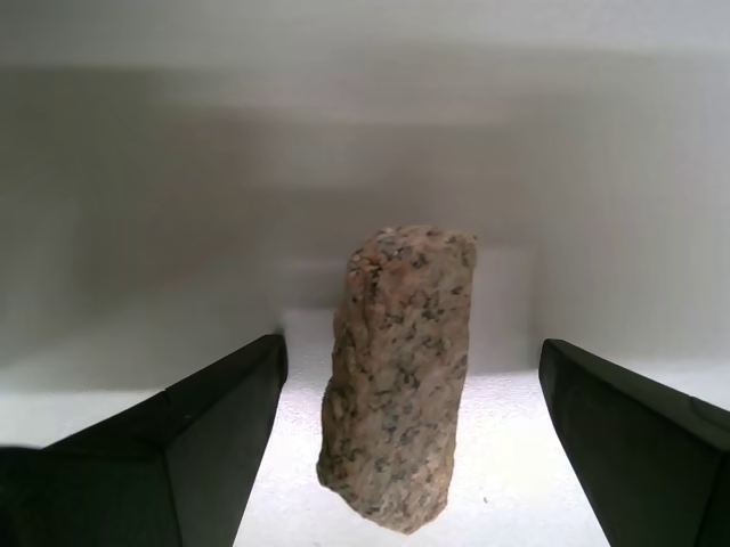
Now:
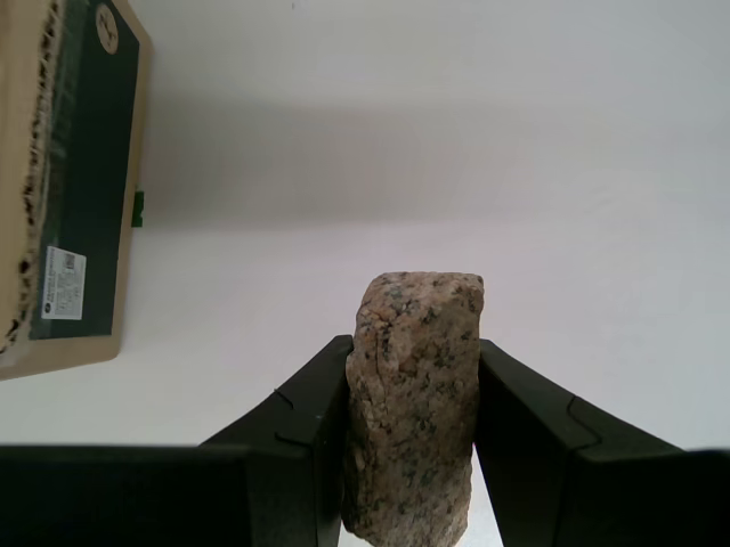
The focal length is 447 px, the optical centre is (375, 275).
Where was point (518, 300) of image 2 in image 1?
out of view
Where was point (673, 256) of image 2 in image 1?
out of view
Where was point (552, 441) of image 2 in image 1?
on the gripper
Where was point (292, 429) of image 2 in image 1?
on the gripper
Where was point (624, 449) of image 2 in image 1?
on the gripper
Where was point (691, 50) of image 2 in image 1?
out of view
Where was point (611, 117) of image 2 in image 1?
out of view
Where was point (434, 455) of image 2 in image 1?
on the gripper
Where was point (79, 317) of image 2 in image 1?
out of view
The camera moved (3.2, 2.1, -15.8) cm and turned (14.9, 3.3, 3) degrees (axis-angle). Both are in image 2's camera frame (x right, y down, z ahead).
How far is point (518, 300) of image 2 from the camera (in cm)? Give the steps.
Match in image 1: out of view, so can't triangulate
Depth by eye ~ 29.0 cm
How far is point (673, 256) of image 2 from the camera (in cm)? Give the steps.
Match in image 1: out of view, so can't triangulate
Depth by eye ~ 31.2 cm
